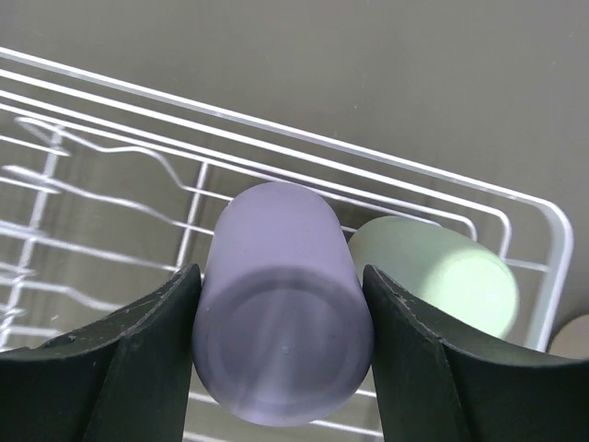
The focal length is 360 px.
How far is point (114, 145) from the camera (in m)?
0.28
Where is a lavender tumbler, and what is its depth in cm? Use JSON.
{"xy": [282, 329], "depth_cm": 11.4}
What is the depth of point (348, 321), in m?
0.12
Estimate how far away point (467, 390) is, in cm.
6.1
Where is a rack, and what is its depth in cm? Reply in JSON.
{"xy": [58, 129], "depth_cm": 27.4}
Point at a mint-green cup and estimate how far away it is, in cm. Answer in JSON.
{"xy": [444, 267], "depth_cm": 17.3}
